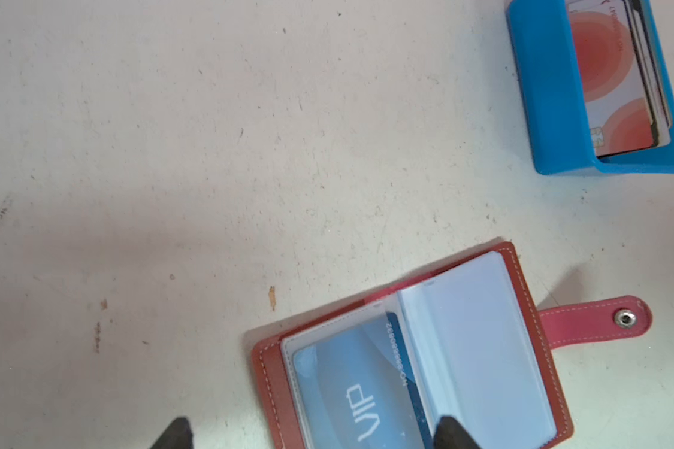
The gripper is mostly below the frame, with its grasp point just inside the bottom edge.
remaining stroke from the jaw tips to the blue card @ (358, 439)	0.05 m.
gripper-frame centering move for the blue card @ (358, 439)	Right: 0.02 m, down: 0.07 m.
